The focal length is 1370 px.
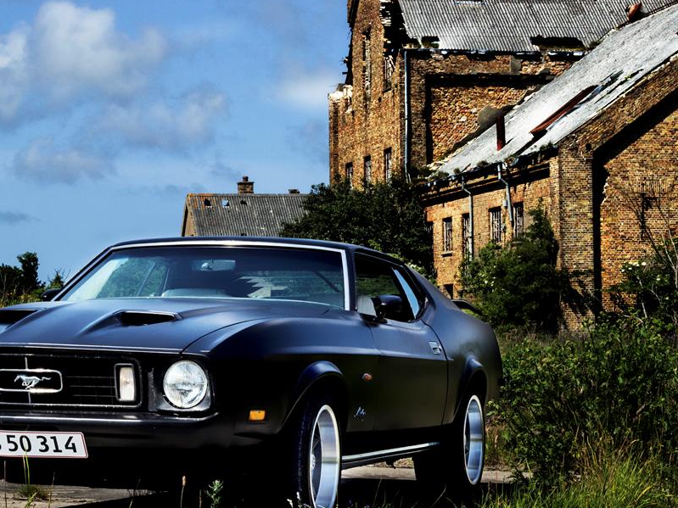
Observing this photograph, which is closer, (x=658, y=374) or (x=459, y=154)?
(x=658, y=374)

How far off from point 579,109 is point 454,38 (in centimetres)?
1063

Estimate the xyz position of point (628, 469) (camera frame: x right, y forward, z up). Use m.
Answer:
(1.71, 8.14, -1.27)

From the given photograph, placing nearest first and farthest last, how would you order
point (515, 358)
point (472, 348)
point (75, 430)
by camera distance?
point (75, 430)
point (472, 348)
point (515, 358)

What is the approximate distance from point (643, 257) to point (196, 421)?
27019mm

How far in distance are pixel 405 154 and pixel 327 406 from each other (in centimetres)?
3748

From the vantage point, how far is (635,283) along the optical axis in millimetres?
30879

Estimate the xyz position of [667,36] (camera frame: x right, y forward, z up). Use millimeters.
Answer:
(8543, 35805, 5656)

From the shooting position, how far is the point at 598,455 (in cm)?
844

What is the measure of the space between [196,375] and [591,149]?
26.2 m

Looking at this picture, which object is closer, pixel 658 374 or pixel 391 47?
pixel 658 374

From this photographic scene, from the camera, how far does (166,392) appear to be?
5.99m

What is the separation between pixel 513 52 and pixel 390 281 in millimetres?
37089

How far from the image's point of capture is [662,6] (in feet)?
143

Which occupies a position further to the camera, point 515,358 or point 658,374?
point 515,358

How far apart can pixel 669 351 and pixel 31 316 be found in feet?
14.6

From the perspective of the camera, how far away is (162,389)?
601 cm

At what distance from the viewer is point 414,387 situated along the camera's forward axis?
7.81 metres

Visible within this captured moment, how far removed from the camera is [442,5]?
45.6 meters

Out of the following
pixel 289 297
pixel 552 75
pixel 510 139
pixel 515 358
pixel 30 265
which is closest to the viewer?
pixel 289 297

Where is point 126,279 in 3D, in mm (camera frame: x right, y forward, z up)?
(-1188, 7613, -143)

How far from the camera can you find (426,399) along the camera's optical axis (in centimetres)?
803

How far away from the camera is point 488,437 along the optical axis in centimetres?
1147
